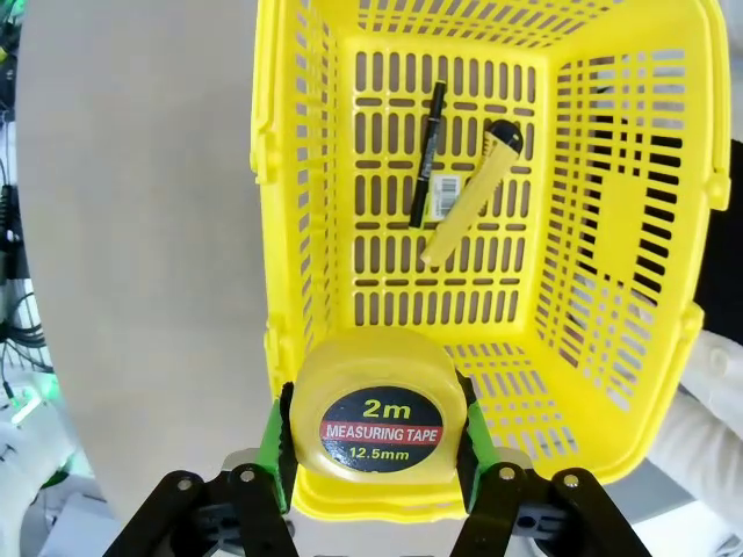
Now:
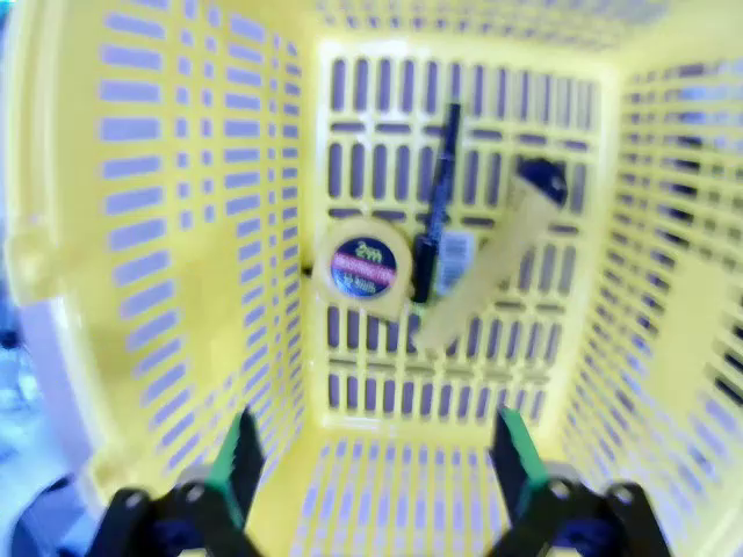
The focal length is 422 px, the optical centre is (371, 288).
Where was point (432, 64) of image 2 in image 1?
[426, 57]
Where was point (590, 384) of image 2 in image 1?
[550, 278]
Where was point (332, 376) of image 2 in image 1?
[358, 294]
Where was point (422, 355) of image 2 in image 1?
[427, 270]
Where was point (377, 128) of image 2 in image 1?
[390, 101]
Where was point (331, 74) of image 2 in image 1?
[356, 63]
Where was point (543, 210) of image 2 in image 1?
[508, 156]
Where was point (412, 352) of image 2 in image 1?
[420, 268]
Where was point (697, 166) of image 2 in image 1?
[611, 118]
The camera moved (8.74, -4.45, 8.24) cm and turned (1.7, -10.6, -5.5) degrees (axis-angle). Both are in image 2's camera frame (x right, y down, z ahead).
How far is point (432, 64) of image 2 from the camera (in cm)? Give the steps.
In image 1: (426, 57)
Lens distortion: too large to triangulate
Estimated depth ≈ 22.5 cm
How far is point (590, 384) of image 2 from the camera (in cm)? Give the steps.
In image 1: (550, 278)
Lens distortion: too large to triangulate
Estimated depth ≈ 24.3 cm
